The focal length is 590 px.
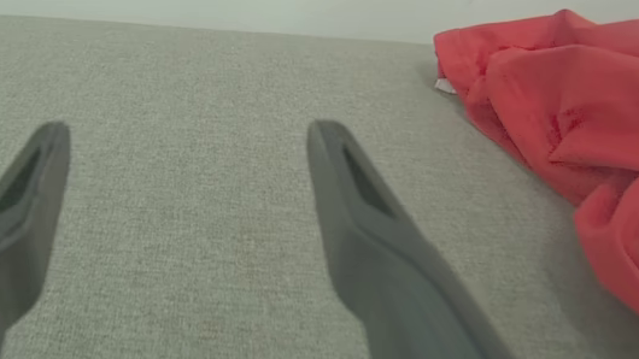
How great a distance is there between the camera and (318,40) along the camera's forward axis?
48.1 centimetres

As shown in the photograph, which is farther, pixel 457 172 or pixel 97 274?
pixel 457 172

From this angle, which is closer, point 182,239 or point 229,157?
point 182,239

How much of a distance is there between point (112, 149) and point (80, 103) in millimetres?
57

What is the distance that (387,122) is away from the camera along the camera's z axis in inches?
14.52

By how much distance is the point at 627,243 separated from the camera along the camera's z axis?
10.01 inches

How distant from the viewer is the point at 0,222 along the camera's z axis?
0.247 feet

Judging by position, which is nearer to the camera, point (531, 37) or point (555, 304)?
point (555, 304)

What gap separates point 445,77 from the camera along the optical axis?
0.406m

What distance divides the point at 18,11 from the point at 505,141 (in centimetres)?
50.9

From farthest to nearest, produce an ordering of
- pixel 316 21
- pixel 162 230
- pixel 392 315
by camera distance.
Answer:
1. pixel 316 21
2. pixel 162 230
3. pixel 392 315

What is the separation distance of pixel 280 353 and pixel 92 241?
93mm

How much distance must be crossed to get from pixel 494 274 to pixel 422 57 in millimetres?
237

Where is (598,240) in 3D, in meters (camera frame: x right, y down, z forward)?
(0.106, 0.023, 0.259)

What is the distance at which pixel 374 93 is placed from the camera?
15.67 inches

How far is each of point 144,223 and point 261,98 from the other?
5.32 inches

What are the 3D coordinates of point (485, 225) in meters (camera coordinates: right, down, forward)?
(0.076, 0.021, 0.305)

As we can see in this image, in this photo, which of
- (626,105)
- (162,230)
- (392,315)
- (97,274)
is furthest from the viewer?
(626,105)

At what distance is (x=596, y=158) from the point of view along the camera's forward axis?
0.303m

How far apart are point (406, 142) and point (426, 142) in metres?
0.011

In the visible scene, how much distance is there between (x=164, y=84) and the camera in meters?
0.365

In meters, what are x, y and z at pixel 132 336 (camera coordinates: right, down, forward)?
(-0.071, 0.060, 0.220)

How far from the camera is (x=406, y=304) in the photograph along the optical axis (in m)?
0.081
